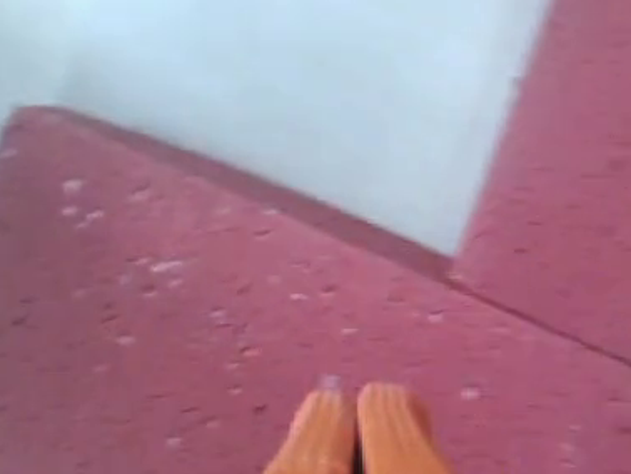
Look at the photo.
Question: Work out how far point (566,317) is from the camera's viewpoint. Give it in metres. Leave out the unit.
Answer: 0.206

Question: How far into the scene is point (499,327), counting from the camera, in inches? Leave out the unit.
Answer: 8.2

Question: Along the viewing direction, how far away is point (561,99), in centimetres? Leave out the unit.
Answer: 20.0

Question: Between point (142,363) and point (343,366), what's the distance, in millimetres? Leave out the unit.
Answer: 57

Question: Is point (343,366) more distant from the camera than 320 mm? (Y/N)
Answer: N

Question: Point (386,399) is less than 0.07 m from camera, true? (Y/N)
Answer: N

